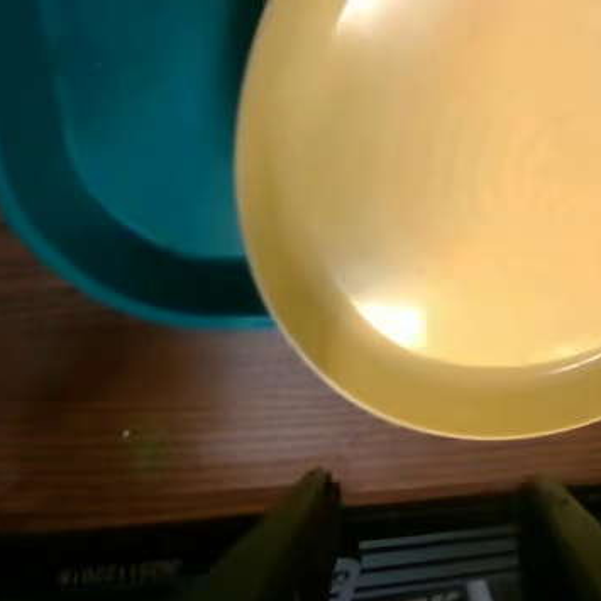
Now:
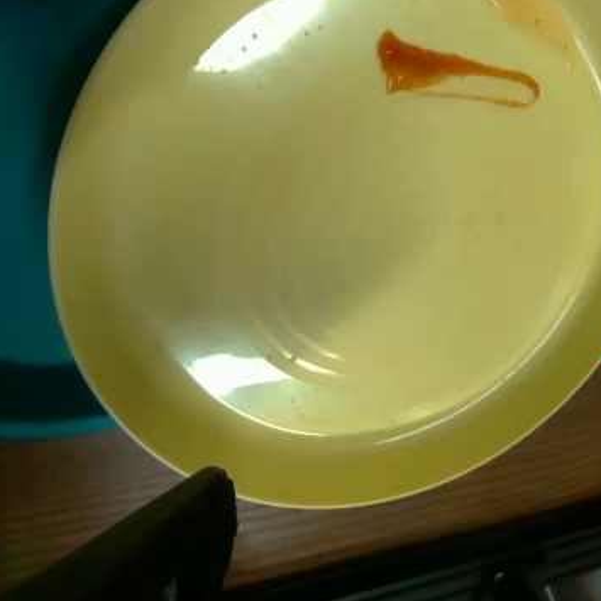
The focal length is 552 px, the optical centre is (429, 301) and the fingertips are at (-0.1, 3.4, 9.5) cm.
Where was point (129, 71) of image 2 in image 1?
out of view
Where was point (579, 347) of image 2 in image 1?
out of view
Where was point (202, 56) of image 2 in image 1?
out of view
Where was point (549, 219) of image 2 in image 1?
out of view
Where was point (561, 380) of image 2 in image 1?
out of view
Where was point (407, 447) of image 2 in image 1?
[533, 389]
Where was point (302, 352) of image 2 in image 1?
[449, 277]
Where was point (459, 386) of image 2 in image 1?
[595, 331]
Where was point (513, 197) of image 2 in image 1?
out of view
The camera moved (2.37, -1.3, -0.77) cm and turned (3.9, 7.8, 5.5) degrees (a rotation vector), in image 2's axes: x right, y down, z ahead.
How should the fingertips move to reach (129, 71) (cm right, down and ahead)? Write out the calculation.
Match in image 1: out of view, so can't triangulate
Depth by eye ≈ 11.8 cm
Right of the camera = (x − centre x) × depth ÷ focal length = (129 − 429) × 11.8 ÷ 552 = -6.4 cm
Down from the camera = (y − centre y) × depth ÷ focal length = (71 − 301) × 11.8 ÷ 552 = -4.9 cm
From the fingertips = (right, down, depth) − fingertips = (-6.4, -4.9, 11.8) − (-0.1, 3.4, 9.5) = (-6.3, -8.3, 2.3) cm
Would closing now pinch that exact spot? no
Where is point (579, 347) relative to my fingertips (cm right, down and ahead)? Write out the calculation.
Match in image 1: out of view, so can't triangulate
Depth by eye ≈ 21.6 cm
Right of the camera = (x − centre x) × depth ÷ focal length = (579 − 429) × 21.6 ÷ 552 = 5.9 cm
Down from the camera = (y − centre y) × depth ÷ focal length = (347 − 301) × 21.6 ÷ 552 = 1.8 cm
From the fingertips = (right, down, depth) − fingertips = (5.9, 1.8, 21.6) − (-0.1, 3.4, 9.5) = (6.0, -1.6, 12.1) cm
Would closing now pinch that exact spot? no
